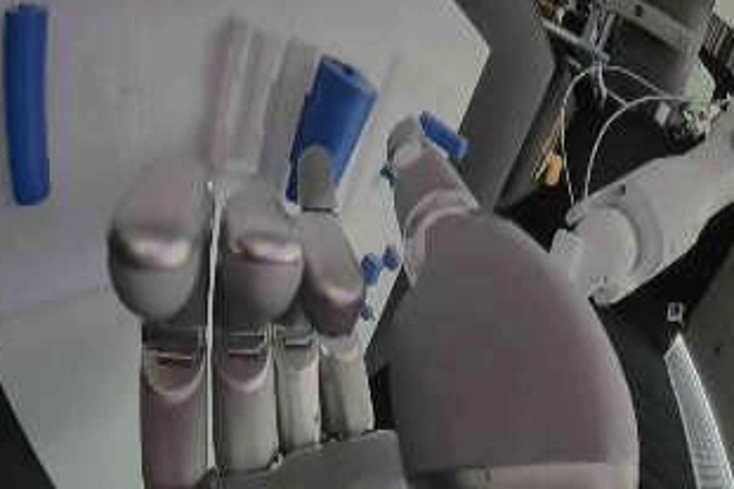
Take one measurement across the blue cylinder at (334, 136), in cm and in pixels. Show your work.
Real span ≈ 2.9 cm
Endpoints: (299, 124), (354, 144)
Span in pixels = sqrt((354 - 299)^2 + (144 - 124)^2) = 59 px
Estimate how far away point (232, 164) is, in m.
0.146
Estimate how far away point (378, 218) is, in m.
0.289
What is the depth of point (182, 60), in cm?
10.3
